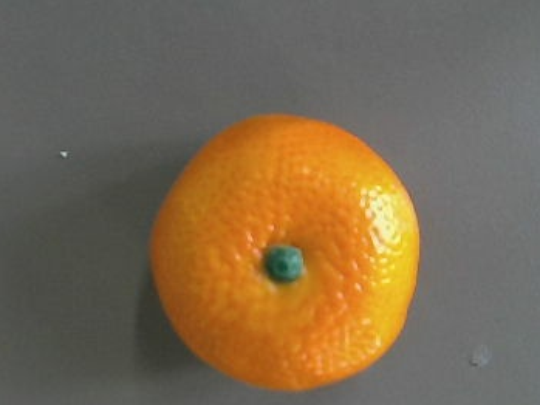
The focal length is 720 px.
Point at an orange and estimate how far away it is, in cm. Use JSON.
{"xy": [287, 231], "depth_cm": 16.6}
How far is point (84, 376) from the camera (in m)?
0.221
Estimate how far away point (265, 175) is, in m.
0.168
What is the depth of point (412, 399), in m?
0.219
